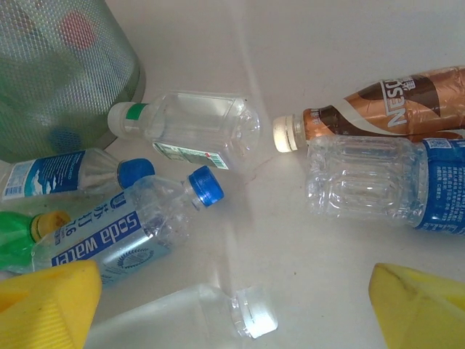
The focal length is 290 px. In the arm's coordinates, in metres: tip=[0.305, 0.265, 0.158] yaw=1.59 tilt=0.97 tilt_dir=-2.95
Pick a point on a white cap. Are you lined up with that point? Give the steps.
White cap: at (283, 125)
Spot straight below the gripper: (280, 303)
Offset right in the image ≈ 0.016 m
Offset up in the image ≈ 0.140 m
Image right, in the arm's axes = (cos(yaw), sin(yaw)) = (cos(1.59), sin(1.59)) = (-0.019, 1.000)
Image up, in the arm's axes = (-sin(yaw), cos(yaw)) = (-1.000, -0.019)
Move = offset right * image right + offset up * image up = 0.016 * (-0.019, 1.000) + 0.140 * (-1.000, -0.019) = (-0.140, 0.013) m
Target = tip + move = (0.305, 0.265) + (-0.140, 0.013) = (0.165, 0.278) m
Distance to move = sqrt((-0.140)^2 + 0.013^2) = 0.141 m
Lined up (within 0.02 m)? 0.141 >= 0.02, so no
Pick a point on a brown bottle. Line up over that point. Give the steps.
Brown bottle: at (418, 107)
Spot straight below the gripper: (280, 303)
Offset right in the image ≈ 0.111 m
Offset up in the image ≈ 0.121 m
Image right, in the arm's axes = (cos(yaw), sin(yaw)) = (cos(1.59), sin(1.59)) = (-0.019, 1.000)
Image up, in the arm's axes = (-sin(yaw), cos(yaw)) = (-1.000, -0.019)
Move = offset right * image right + offset up * image up = 0.111 * (-0.019, 1.000) + 0.121 * (-1.000, -0.019) = (-0.123, 0.109) m
Target = tip + move = (0.305, 0.265) + (-0.123, 0.109) = (0.182, 0.374) m
Distance to move = sqrt((-0.123)^2 + 0.109^2) = 0.164 m
Lined up already (within 0.02 m)? 0.164 >= 0.02, so no
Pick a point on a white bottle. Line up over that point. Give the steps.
White bottle: at (197, 316)
Spot straight below the gripper: (280, 303)
Offset right in the image ≈ -0.067 m
Offset up in the image ≈ -0.009 m
Image right, in the arm's axes = (cos(yaw), sin(yaw)) = (cos(1.59), sin(1.59)) = (-0.019, 1.000)
Image up, in the arm's axes = (-sin(yaw), cos(yaw)) = (-1.000, -0.019)
Move = offset right * image right + offset up * image up = -0.067 * (-0.019, 1.000) + (-0.009) * (-1.000, -0.019) = (0.010, -0.067) m
Target = tip + move = (0.305, 0.265) + (0.010, -0.067) = (0.315, 0.198) m
Distance to move = sqrt(0.010^2 + (-0.067)^2) = 0.068 m
Lined up already (within 0.02 m)? 0.068 >= 0.02, so no
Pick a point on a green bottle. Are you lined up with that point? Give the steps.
Green bottle: at (22, 230)
Spot straight below the gripper: (280, 303)
Offset right in the image ≈ -0.222 m
Offset up in the image ≈ 0.058 m
Image right, in the arm's axes = (cos(yaw), sin(yaw)) = (cos(1.59), sin(1.59)) = (-0.019, 1.000)
Image up, in the arm's axes = (-sin(yaw), cos(yaw)) = (-1.000, -0.019)
Move = offset right * image right + offset up * image up = -0.222 * (-0.019, 1.000) + 0.058 * (-1.000, -0.019) = (-0.054, -0.223) m
Target = tip + move = (0.305, 0.265) + (-0.054, -0.223) = (0.251, 0.042) m
Distance to move = sqrt((-0.054)^2 + (-0.223)^2) = 0.229 m
Lined up (within 0.02 m)? 0.229 >= 0.02, so no
